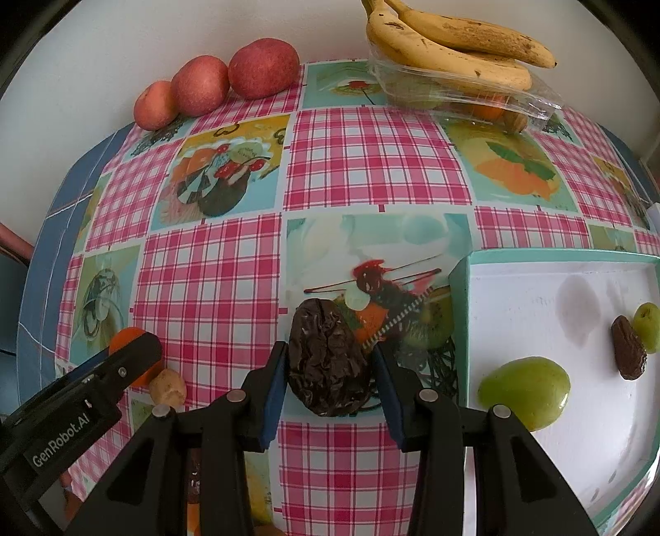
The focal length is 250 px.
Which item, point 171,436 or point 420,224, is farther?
point 420,224

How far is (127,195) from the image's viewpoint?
7.58 inches

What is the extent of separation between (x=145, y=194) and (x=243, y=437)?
236 millimetres

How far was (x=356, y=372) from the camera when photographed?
0.313ft

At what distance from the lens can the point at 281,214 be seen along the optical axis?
0.512 feet

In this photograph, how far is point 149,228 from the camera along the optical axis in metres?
0.172

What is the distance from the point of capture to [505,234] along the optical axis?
0.133 meters

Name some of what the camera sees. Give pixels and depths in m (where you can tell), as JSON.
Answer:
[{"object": "small green fruit", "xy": [648, 327]}, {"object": "clear box", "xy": [532, 101]}, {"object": "date", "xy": [628, 353]}, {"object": "prune", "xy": [325, 358], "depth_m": 0.099}, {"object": "tray", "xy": [461, 330], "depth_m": 0.105}, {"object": "big green fruit", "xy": [526, 391], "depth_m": 0.081}]

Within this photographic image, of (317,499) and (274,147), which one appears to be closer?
(317,499)

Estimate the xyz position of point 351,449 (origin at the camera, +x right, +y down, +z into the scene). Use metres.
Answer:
(0.012, 0.088, 0.113)

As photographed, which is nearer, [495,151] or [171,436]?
[171,436]

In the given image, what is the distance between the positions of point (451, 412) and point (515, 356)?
85mm

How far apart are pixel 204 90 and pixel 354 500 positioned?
371 millimetres

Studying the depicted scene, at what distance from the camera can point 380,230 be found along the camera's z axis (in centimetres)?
14.5

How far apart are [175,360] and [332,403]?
112 millimetres

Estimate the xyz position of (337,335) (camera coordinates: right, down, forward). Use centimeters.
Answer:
(0.4, 2.2, 10.4)

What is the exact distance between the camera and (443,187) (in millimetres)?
147

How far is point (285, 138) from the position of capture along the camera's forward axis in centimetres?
18.0
